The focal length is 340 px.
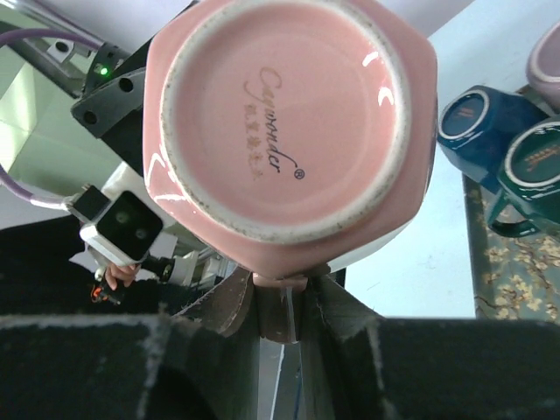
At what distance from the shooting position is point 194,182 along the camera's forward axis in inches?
2.73

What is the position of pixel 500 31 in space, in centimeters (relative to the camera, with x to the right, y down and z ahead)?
(28.7, -23.9, 44.7)

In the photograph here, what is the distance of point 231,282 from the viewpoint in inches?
3.92

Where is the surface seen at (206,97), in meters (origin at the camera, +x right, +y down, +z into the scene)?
(-0.016, -0.023, 0.068)

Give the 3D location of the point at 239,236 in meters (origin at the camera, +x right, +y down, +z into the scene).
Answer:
(-0.009, 0.005, 0.072)

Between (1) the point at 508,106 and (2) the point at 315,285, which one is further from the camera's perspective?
(1) the point at 508,106

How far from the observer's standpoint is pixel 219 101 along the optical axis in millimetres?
68

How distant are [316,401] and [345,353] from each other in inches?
1.30

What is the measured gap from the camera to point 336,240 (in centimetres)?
7.0

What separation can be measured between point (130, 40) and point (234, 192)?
2.705 ft

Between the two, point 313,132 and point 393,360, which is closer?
point 393,360

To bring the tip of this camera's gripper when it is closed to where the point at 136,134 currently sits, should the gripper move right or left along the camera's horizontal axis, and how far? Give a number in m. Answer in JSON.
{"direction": "left", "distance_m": 0.094}

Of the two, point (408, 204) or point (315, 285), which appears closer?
point (408, 204)

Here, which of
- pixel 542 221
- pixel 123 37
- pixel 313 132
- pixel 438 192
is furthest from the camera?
pixel 123 37

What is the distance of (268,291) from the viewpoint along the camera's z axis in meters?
0.099

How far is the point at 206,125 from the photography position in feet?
0.226

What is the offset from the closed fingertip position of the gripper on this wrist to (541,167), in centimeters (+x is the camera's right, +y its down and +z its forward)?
(17.0, -4.6, 7.2)

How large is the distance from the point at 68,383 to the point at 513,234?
37.0cm

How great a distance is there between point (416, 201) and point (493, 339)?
0.129 ft

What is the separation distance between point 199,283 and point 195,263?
12.7cm

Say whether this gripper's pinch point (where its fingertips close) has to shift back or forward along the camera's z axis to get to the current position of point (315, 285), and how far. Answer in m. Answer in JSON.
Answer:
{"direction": "back", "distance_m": 0.053}

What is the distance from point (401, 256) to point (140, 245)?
33.4 centimetres

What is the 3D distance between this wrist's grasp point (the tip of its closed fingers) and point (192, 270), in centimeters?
121.5

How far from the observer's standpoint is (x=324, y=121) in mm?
66

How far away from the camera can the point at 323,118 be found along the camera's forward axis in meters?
0.066

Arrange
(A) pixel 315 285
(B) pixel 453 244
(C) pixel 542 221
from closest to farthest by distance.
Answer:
(A) pixel 315 285
(C) pixel 542 221
(B) pixel 453 244

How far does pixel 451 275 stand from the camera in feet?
1.244
